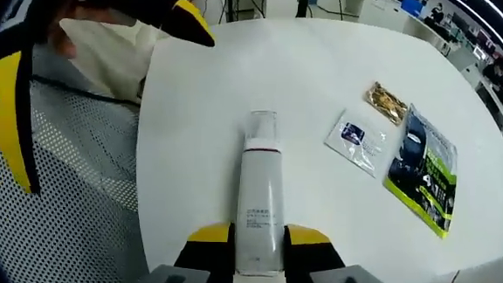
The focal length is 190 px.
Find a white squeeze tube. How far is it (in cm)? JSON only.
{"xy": [258, 227], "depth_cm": 9.8}
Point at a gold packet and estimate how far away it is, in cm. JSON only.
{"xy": [387, 104], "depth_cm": 20.8}
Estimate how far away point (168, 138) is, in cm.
16.9
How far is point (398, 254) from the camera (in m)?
0.11
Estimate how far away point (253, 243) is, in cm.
9.2
